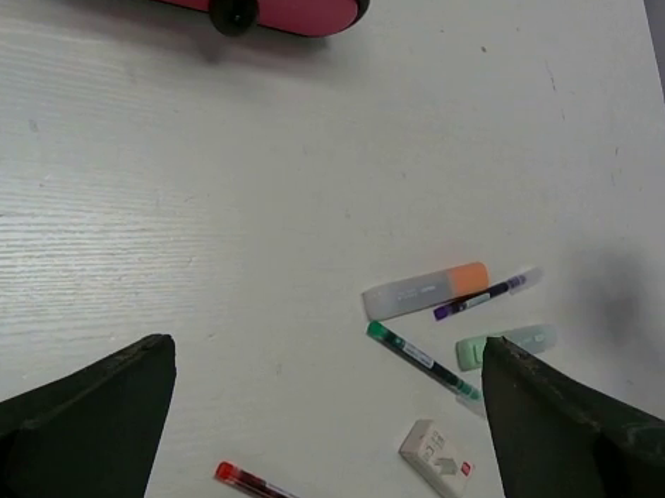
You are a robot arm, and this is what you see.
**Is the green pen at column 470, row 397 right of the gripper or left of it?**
Right, I think.

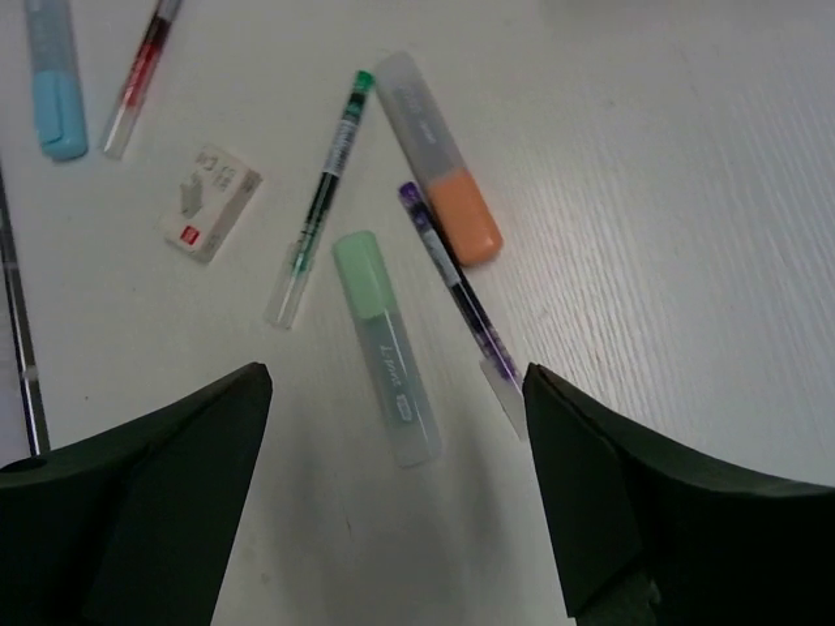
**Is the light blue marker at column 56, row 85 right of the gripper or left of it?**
Left, I think.

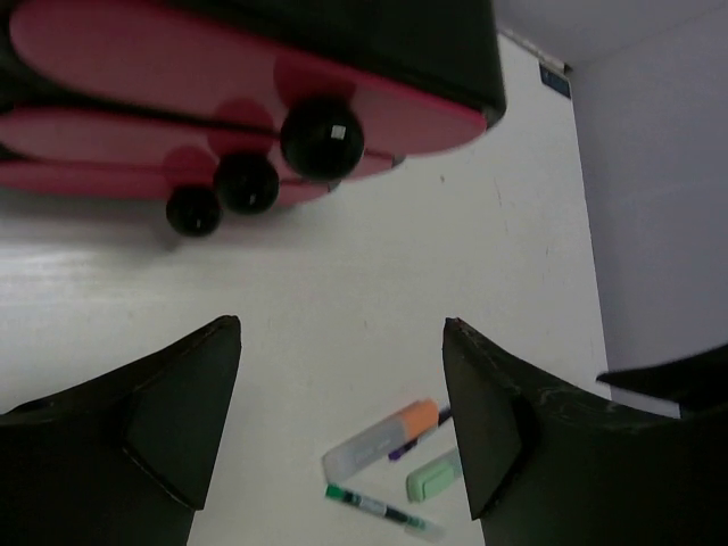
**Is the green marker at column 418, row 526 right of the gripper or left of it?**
Right, I think.

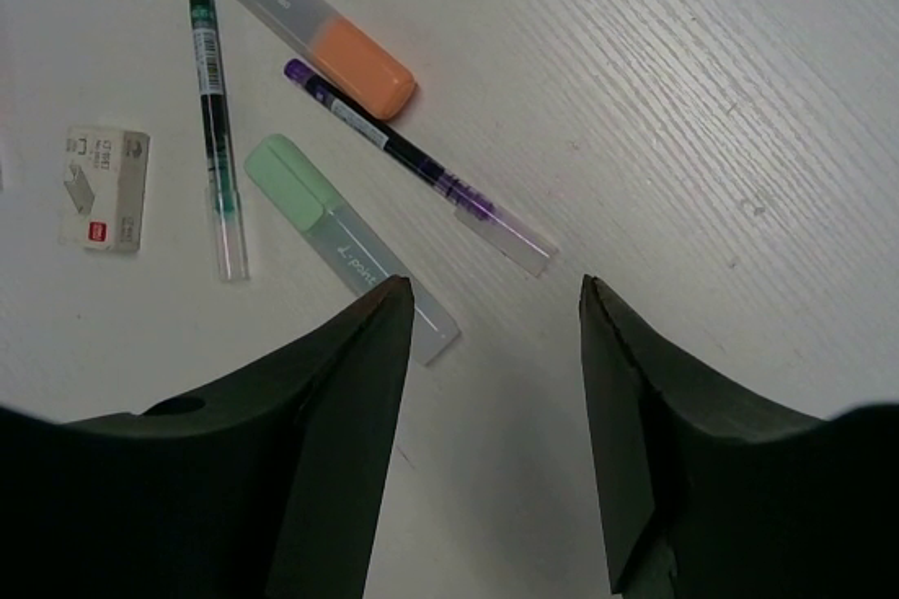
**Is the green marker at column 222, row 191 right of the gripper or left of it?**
Left, I think.

